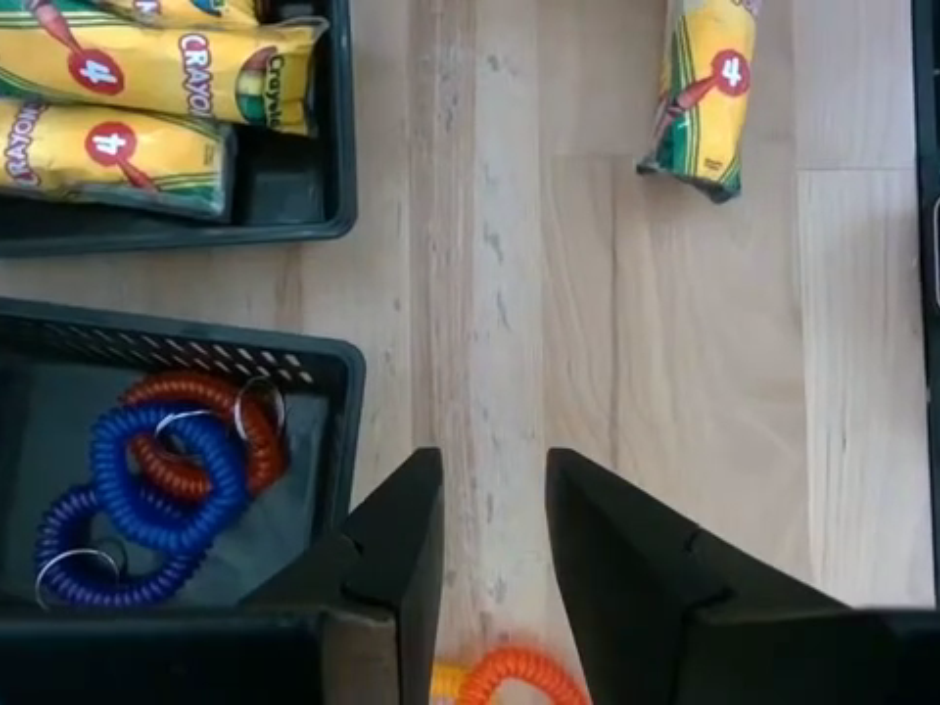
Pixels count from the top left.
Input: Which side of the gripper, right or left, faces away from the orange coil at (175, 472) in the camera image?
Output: right
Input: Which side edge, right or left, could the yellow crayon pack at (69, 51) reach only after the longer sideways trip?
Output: right
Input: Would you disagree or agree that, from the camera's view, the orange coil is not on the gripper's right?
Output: agree
